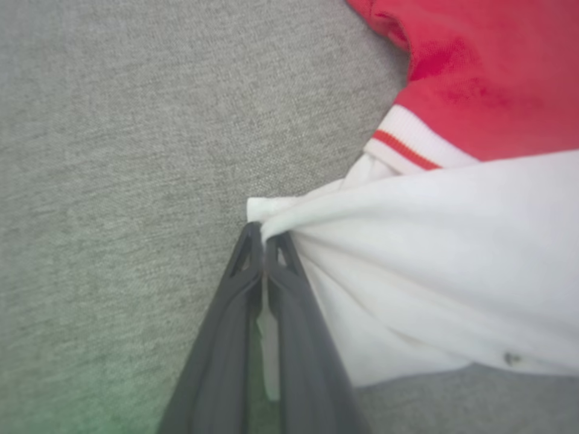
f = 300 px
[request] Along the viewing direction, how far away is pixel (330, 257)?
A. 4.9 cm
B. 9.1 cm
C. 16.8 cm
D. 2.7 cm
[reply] B
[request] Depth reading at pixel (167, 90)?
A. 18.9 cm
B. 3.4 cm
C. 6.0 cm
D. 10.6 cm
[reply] D
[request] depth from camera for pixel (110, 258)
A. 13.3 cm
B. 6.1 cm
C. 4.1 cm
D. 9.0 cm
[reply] D
